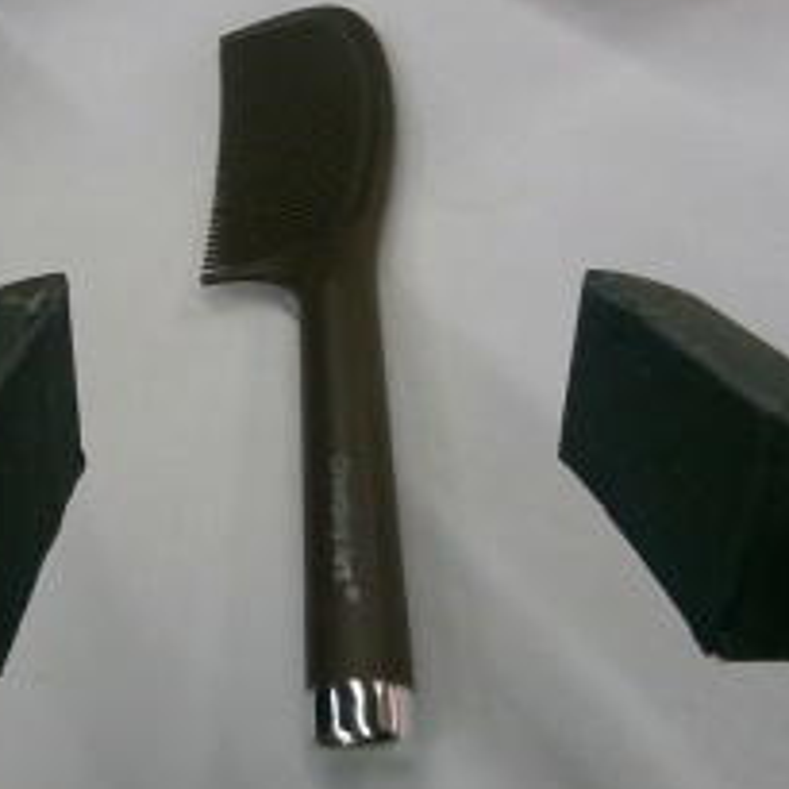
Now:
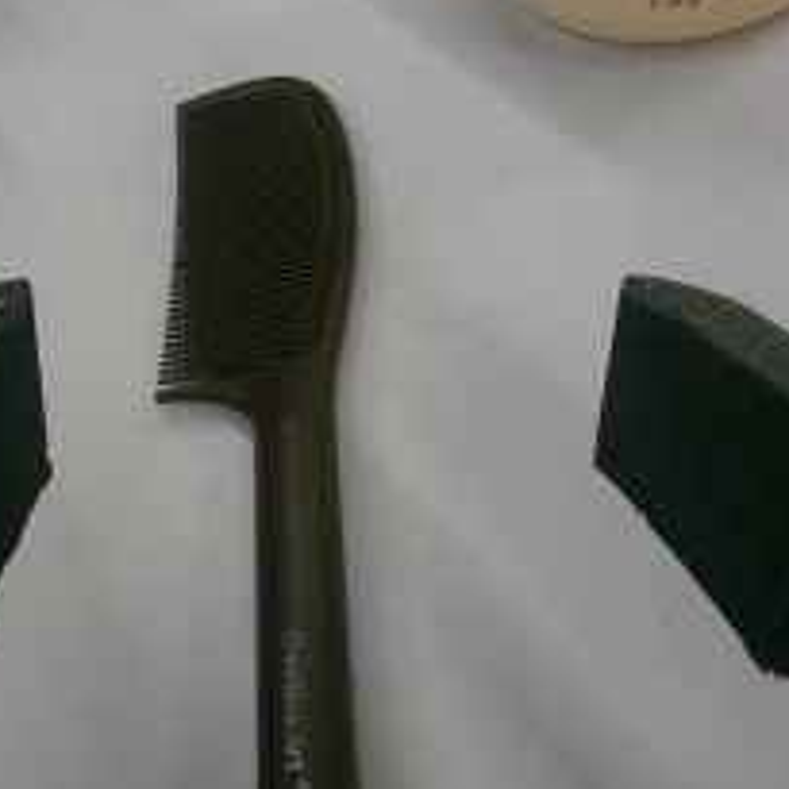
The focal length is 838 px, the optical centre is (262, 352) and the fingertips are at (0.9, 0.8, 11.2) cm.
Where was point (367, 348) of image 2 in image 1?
[406, 232]
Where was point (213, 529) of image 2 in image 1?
[258, 397]
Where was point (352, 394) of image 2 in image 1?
[391, 272]
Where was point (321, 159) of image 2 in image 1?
[360, 70]
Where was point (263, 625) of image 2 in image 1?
[309, 476]
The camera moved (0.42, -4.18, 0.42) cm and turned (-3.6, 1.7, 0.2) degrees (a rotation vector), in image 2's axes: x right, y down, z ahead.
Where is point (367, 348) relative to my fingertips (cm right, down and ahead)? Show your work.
Same point in image 1: (406, 232)
Lens distortion: small
Without the rotation = (406, 232) rotated by (3.6, -1.7, -0.2) degrees = (381, 178)
Shift in y = 178 − 348 = -170 px
Pixels from centre = 178 − 352 = -174 px
Depth = (focal length × move down − pixels from centre × move ahead) ÷ shift = (838 × (-4.18) − (-174) × 0.42) ÷ (-170) = (-3502.84 − (-73.08)) ÷ (-170) = -3429.76 ÷ (-170) = 20.2 cm
Right of the camera = (x − centre x) × depth ÷ focal length = (367 − 262) × 20.2 ÷ 838 = 2.5 cm
Down from the camera = (y − centre y) × depth ÷ focal length = (348 − 352) × 20.2 ÷ 838 = -0.1 cm
From the fingertips = (right, down, depth) − fingertips = (2.5, -0.1, 20.2) − (0.9, 0.8, 11.2) = (1.6, -0.9, 9.0) cm
Is that point where the fingertips would close? no
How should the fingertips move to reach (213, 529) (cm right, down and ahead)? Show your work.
Same point in image 1: (258, 397)
Lens distortion: small
Without the rotation = (258, 397) rotated by (3.6, -1.7, -0.2) degrees = (233, 344)
Shift in y = 344 − 529 = -185 px
Pixels from centre = 344 − 352 = -8 px
Depth = (focal length × move down − pixels from centre × move ahead) ÷ shift = (838 × (-4.18) − (-8) × 0.42) ÷ (-185) = (-3502.84 − (-3.36)) ÷ (-185) = -3499.48 ÷ (-185) = 18.9 cm
Right of the camera = (x − centre x) × depth ÷ focal length = (213 − 262) × 18.9 ÷ 838 = -1.1 cm
Down from the camera = (y − centre y) × depth ÷ focal length = (529 − 352) × 18.9 ÷ 838 = 4.0 cm
From the fingertips = (right, down, depth) − fingertips = (-1.1, 4.0, 18.9) − (0.9, 0.8, 11.2) = (-2.0, 3.2, 7.7) cm
Is that point where the fingertips would close? no
